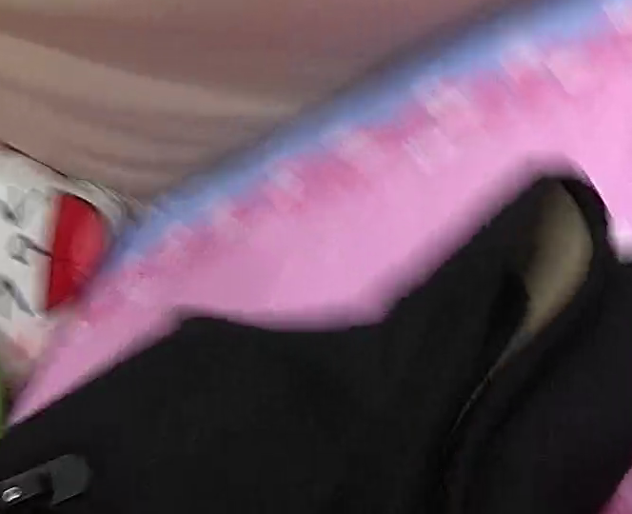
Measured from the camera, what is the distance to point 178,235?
2.222 ft

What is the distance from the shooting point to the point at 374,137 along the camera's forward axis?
48.0cm

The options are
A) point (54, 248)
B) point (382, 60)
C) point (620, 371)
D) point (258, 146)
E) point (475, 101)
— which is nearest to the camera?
point (620, 371)

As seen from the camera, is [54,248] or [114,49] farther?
[54,248]

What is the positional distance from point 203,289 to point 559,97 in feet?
0.986

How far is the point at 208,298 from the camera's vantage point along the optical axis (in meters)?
0.448

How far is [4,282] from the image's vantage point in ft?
2.742

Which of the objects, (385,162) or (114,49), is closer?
(385,162)

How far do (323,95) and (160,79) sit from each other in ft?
0.660

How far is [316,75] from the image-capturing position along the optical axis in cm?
65.1

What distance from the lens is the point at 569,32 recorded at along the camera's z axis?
0.402m

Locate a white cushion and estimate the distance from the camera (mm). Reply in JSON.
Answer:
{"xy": [4, 229], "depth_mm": 846}

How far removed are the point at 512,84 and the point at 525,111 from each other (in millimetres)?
57

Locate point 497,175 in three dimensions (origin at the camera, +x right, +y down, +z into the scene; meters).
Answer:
(0.093, -0.045, 0.301)

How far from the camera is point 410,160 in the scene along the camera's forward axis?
1.280 ft

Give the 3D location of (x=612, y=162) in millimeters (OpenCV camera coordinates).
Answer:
(145, -53, 268)

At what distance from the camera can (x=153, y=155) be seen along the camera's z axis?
2.675 ft

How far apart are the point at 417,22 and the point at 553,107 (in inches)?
11.27
